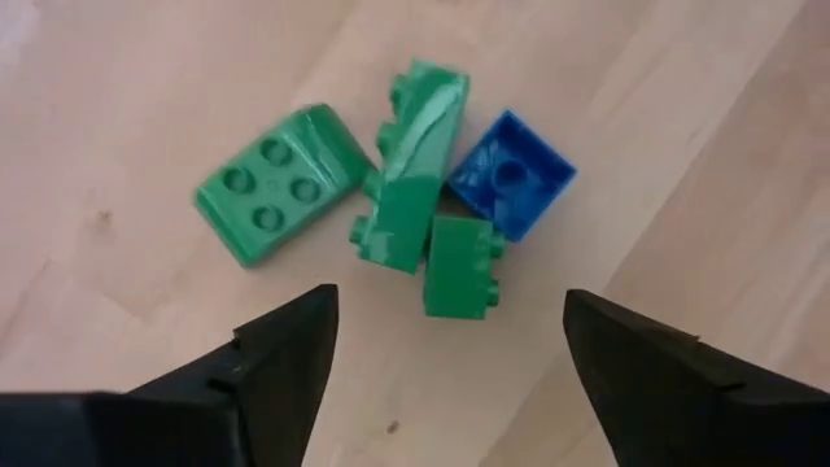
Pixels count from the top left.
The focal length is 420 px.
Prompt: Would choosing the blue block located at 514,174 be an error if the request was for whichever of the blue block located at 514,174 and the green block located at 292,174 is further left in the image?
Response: Yes.

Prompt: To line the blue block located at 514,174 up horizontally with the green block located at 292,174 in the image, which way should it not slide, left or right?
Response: Right.

